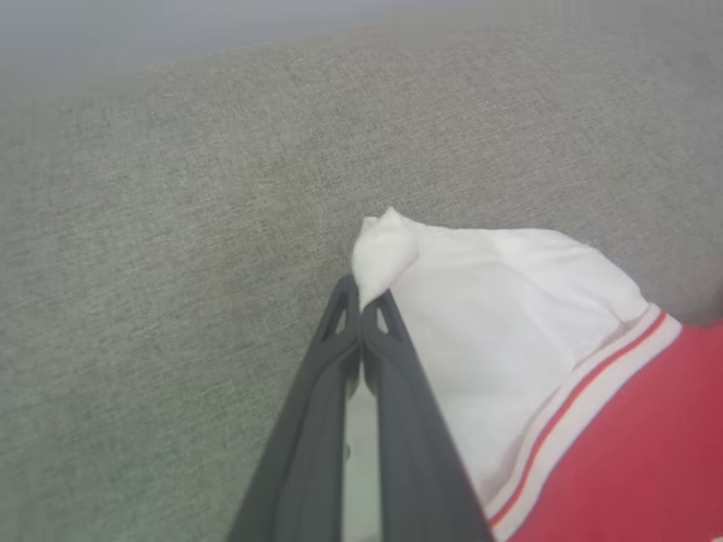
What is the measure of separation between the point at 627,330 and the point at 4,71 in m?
0.431

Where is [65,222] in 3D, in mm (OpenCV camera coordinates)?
(-122, -20, 153)

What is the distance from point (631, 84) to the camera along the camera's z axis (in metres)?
0.217

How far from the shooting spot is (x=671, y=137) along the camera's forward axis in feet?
0.677

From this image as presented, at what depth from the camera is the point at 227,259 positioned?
0.154 meters

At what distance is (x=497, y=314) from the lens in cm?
14.8

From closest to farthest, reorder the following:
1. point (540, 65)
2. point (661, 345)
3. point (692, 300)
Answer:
point (661, 345)
point (692, 300)
point (540, 65)

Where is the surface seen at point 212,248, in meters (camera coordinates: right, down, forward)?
(-0.061, -0.009, 0.155)

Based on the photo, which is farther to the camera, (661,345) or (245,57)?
(245,57)

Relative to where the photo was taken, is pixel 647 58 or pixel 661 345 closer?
pixel 661 345

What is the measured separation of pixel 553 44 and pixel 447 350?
214mm

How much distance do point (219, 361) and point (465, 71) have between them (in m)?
0.198

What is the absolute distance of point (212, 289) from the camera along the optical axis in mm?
150

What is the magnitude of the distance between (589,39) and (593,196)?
12.8 cm

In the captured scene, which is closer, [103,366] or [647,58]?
[103,366]

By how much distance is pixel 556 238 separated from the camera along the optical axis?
0.157 meters

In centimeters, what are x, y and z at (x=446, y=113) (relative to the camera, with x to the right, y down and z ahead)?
(4.5, -8.5, 19.2)

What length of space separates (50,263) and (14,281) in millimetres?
14

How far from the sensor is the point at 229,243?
0.157m

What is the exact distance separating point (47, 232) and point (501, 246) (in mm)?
188

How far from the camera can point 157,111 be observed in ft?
0.584

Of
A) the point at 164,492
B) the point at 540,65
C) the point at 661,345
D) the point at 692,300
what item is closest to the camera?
the point at 164,492

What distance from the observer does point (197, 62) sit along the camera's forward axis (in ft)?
0.625
